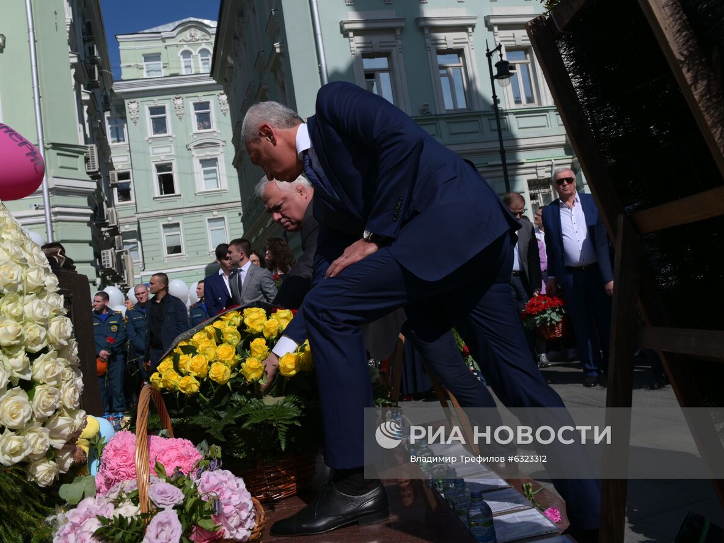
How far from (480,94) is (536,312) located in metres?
14.7

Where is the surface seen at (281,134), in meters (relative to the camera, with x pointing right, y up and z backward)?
(-0.31, 0.54, -2.82)

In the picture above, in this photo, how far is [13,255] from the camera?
67.2 inches

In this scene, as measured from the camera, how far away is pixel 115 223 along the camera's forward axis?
27059 millimetres

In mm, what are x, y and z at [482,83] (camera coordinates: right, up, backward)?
(3572, 5539, -21224)

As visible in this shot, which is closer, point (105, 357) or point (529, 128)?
point (105, 357)

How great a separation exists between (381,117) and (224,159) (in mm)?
42886

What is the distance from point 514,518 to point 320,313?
1.12 metres

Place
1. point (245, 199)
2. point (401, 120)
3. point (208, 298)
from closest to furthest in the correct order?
1. point (401, 120)
2. point (208, 298)
3. point (245, 199)

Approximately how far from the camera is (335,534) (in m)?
2.47

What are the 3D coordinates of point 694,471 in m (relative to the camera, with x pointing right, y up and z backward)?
(1.61, -0.96, -3.46)

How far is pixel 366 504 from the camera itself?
253cm

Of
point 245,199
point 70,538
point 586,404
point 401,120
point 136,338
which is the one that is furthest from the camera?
point 245,199

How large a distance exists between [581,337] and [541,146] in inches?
614

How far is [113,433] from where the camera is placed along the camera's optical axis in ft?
8.07

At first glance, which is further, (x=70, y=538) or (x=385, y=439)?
(x=385, y=439)

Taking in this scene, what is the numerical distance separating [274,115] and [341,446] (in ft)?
4.22

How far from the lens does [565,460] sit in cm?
237

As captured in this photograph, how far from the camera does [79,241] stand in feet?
59.7

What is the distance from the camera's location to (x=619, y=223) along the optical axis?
204 cm

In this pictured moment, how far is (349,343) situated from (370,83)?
18.8m

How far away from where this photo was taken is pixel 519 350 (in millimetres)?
2553

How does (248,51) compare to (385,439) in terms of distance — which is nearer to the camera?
(385,439)
